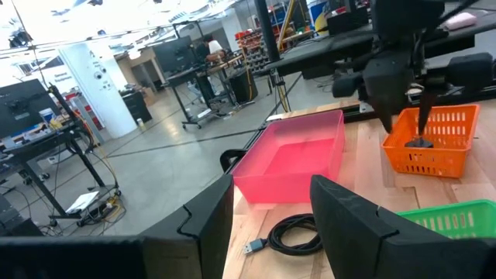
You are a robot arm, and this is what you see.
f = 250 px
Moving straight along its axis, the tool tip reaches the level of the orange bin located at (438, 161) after 9 inches.
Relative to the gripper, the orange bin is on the right.
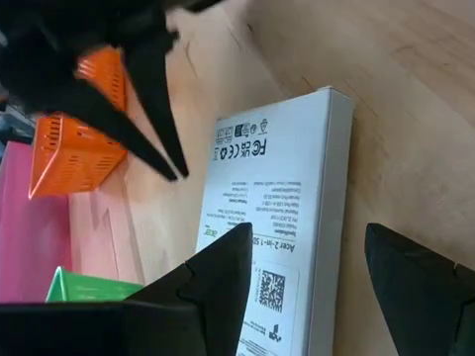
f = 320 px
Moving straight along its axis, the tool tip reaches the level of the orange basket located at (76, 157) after 7 inches.
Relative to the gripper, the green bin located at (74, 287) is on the left.
